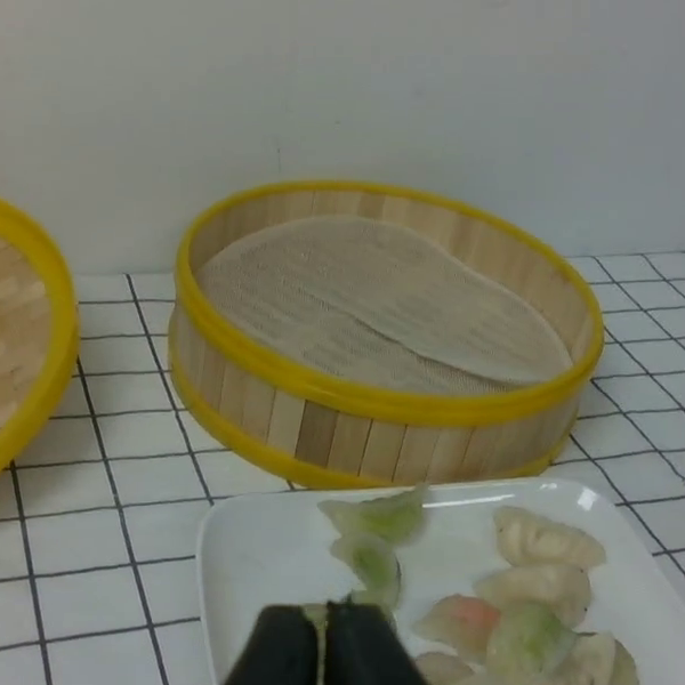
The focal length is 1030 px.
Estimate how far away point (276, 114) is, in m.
0.649
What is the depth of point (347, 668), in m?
0.097
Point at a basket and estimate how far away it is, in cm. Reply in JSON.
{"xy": [336, 432], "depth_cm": 53.1}
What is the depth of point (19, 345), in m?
0.524
